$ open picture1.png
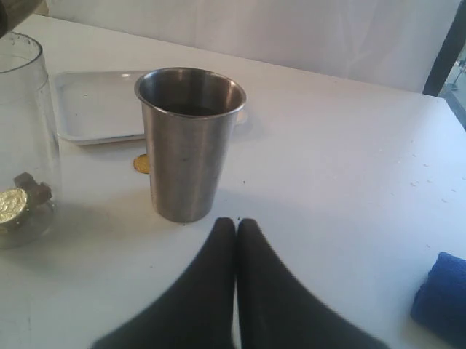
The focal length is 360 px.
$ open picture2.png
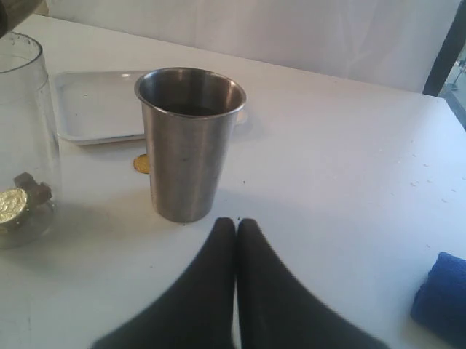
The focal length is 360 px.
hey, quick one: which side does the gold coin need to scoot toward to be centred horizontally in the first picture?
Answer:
right
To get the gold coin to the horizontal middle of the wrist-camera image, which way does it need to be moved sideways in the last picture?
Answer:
right
